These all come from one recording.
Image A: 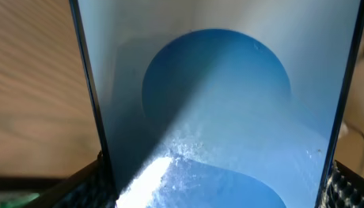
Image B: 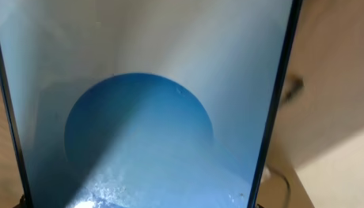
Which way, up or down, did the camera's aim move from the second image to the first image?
Down
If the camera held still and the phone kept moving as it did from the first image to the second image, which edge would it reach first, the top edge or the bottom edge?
The bottom edge
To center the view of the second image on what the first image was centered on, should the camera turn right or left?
Left
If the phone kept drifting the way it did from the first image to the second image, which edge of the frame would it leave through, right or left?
Left
